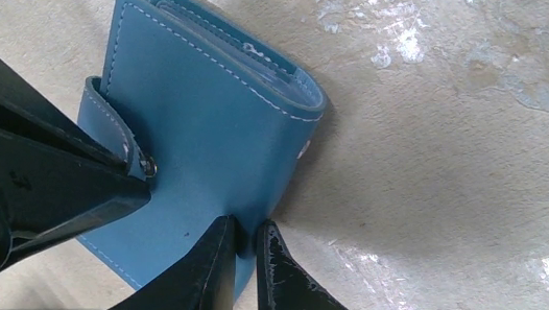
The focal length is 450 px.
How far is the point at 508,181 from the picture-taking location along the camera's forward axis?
0.410ft

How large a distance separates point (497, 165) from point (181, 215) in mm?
102

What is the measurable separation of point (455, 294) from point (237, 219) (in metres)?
0.07

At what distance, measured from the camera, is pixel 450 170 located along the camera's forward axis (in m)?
0.13

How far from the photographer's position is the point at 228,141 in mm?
138

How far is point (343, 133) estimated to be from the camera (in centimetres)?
14.0

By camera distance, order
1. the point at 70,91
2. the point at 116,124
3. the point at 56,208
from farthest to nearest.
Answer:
the point at 70,91 > the point at 116,124 > the point at 56,208

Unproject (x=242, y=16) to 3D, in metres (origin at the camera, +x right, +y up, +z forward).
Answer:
(-0.010, 0.044, 0.141)

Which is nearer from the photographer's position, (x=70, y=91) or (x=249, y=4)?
(x=249, y=4)

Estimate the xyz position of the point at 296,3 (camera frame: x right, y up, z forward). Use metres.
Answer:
(0.007, 0.045, 0.134)

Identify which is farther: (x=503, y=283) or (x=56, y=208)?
(x=503, y=283)

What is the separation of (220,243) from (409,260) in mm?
64

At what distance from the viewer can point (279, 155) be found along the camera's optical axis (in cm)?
13.3

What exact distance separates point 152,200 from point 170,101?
0.127 ft

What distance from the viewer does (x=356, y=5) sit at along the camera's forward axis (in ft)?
0.42

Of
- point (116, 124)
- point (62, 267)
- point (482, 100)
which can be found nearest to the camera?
point (482, 100)

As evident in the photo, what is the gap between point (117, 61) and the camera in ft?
0.48

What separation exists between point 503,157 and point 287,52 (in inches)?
2.72

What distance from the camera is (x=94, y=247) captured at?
0.18 m

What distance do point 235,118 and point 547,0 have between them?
8.7cm

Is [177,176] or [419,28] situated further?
[177,176]

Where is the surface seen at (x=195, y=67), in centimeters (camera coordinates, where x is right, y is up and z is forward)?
(-2.4, 2.6, 13.5)

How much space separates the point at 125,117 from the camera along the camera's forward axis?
0.15 metres
